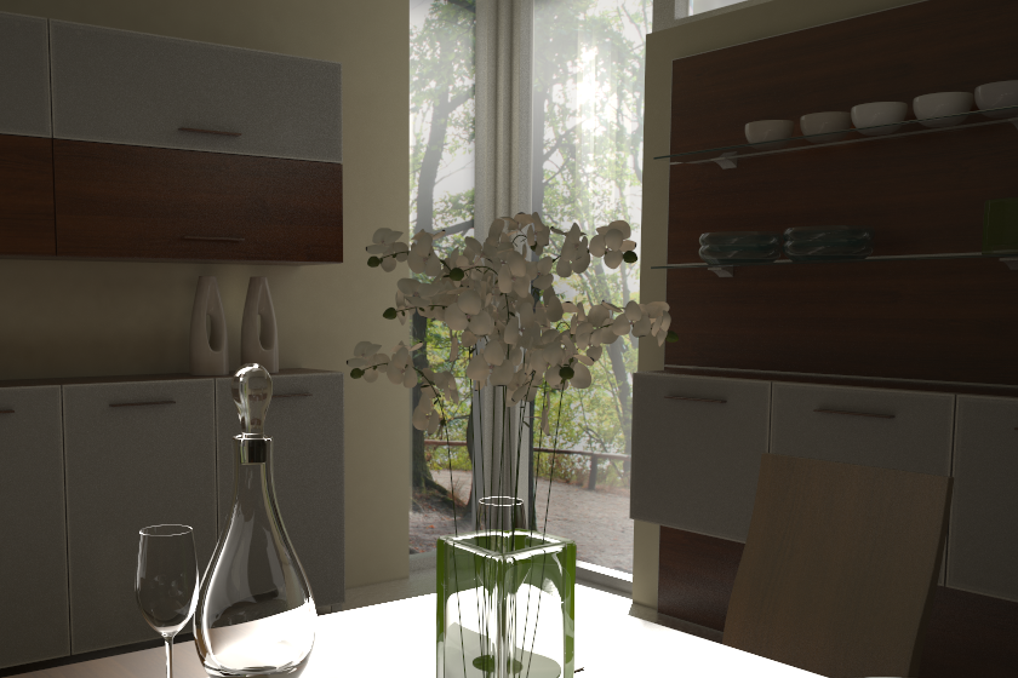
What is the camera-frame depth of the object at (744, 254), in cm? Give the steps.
Edge pixels: (700, 256), (780, 254)
Real size across the view ~ 28.8 cm
Size in the image = sqrt((780 - 700)**2 + (256 - 254)**2) = 80 px
Focal length ~ 1070 px
Distance = focal length * real size / size in the image = 1070 * 28.8 / 80 = 385.2 cm
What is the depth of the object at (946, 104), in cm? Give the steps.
Edge pixels: (913, 108), (973, 100)
Real size across the view ~ 18.5 cm
Size in the image = sqrt((973 - 913)**2 + (108 - 100)**2) = 61 px
Distance = focal length * real size / size in the image = 1070 * 18.5 / 61 = 324.5 cm
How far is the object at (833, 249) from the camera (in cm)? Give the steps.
Edge pixels: (785, 252), (871, 249)
Real size across the view ~ 28.8 cm
Size in the image = sqrt((871 - 785)**2 + (252 - 249)**2) = 86 px
Distance = focal length * real size / size in the image = 1070 * 28.8 / 86 = 358.3 cm
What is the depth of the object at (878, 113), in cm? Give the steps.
Edge pixels: (851, 118), (907, 109)
Real size across the view ~ 18.1 cm
Size in the image = sqrt((907 - 851)**2 + (118 - 109)**2) = 57 px
Distance = focal length * real size / size in the image = 1070 * 18.1 / 57 = 339.8 cm
